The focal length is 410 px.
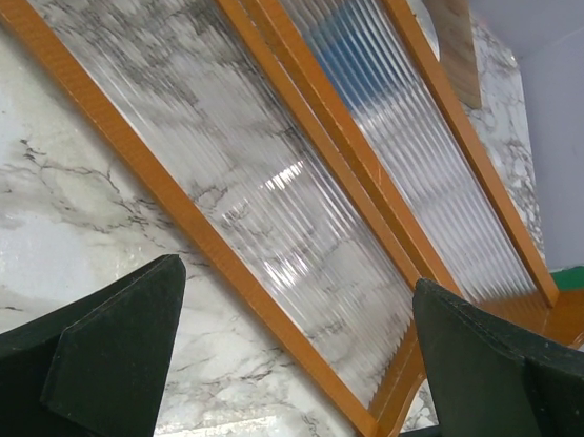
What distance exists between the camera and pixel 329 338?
0.394 meters

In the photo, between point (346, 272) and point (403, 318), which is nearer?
point (346, 272)

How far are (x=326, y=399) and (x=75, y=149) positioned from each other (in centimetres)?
29.7

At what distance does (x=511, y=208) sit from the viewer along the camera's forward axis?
343 mm

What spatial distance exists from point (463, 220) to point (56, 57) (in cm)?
31.1

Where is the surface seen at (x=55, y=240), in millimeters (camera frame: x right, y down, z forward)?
(-154, 14, 273)

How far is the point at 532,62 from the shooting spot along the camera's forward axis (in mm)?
912

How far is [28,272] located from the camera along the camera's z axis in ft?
0.854

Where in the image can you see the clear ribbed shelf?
[320,181]

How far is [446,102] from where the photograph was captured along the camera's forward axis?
31.4 cm

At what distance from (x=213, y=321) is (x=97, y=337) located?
0.242 m

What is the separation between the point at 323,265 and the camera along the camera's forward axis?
40.9cm

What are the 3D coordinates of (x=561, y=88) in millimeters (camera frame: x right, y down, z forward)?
(573, -277, 853)

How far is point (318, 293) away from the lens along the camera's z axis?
39.5 cm

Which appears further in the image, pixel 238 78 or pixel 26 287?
pixel 238 78

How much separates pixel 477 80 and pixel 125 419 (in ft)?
2.518

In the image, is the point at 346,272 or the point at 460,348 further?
the point at 346,272

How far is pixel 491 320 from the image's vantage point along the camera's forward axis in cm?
9.6
